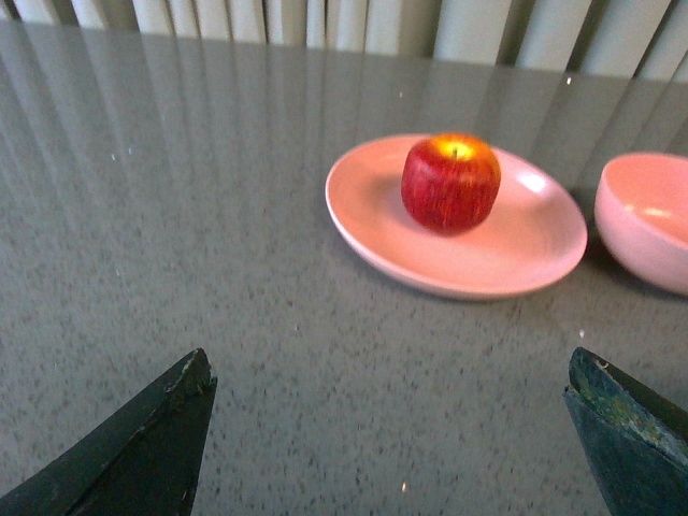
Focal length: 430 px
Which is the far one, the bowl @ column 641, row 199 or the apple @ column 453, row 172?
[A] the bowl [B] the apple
[A] the bowl

